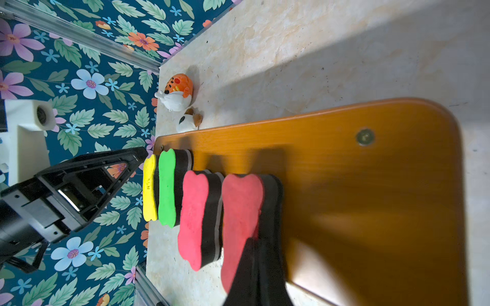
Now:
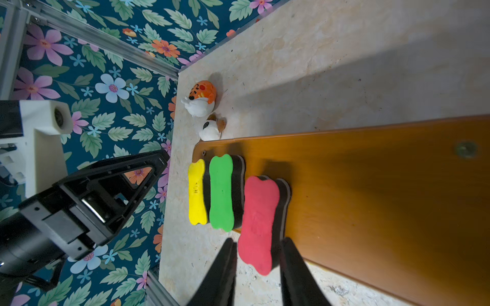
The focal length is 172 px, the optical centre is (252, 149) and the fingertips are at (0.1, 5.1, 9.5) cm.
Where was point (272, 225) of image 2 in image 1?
[202, 220]
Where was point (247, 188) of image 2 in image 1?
[185, 183]
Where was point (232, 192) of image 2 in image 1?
[175, 187]
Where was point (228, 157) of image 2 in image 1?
[172, 152]
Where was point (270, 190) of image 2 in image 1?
[202, 185]
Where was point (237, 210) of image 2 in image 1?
[179, 206]
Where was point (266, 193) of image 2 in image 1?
[199, 187]
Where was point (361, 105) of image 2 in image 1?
[323, 94]
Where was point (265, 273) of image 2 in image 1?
[196, 269]
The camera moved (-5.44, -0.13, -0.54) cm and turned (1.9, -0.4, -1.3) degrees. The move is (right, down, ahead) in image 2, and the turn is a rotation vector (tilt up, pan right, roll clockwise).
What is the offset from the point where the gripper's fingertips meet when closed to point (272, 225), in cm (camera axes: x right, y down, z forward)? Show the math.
Same point in image 1: (202, 220)
Lens distortion: small
Corrected for the turn = (202, 220) rotated by (-1.9, 0.4, 1.3) degrees = (201, 225)
Shift in x = 201 - 272 = -71 px
Pixels from centre = 201 - 252 = -51 px
Depth = (focal length · move right - pixels from centre · move ahead) / shift = (172 · (-5.44) - (-51) · (-0.54)) / (-71) = (-935.68 - 27.54) / (-71) = -963.22 / (-71) = 13.6 cm
Right of the camera ≈ 1.6 cm
Down from the camera ≈ 5.7 cm
From the fingertips = (right, down, depth) - fingertips = (1.6, 5.7, 13.6) - (0.1, 5.1, 9.5) = (1.5, 0.6, 4.1) cm
Would the fingertips close on that exact spot? no
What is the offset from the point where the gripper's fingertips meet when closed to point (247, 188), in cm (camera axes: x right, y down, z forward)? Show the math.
Same point in image 1: (185, 183)
Lens distortion: small
Corrected for the turn = (185, 183) rotated by (-1.9, 0.4, 1.3) degrees = (185, 187)
Shift in x = 185 - 247 = -62 px
Pixels from centre = 185 - 252 = -67 px
Depth = (focal length · move right - pixels from centre · move ahead) / shift = (172 · (-5.44) - (-67) · (-0.54)) / (-62) = (-935.68 - 36.18) / (-62) = -971.86 / (-62) = 15.7 cm
Right of the camera ≈ -0.4 cm
Down from the camera ≈ 3.3 cm
From the fingertips = (right, down, depth) - fingertips = (-0.4, 3.3, 15.7) - (0.1, 5.1, 9.5) = (-0.5, -1.8, 6.2) cm
Would the fingertips close on that exact spot? no
